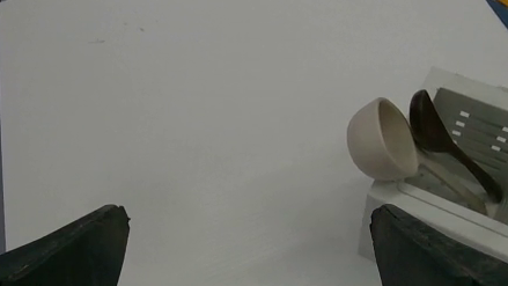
the dark brown spoon at (431, 134) left or right of hand:
right
the dark brown spoon at (431, 134) forward offset from fingertips along the tool axis:
9.9 centimetres
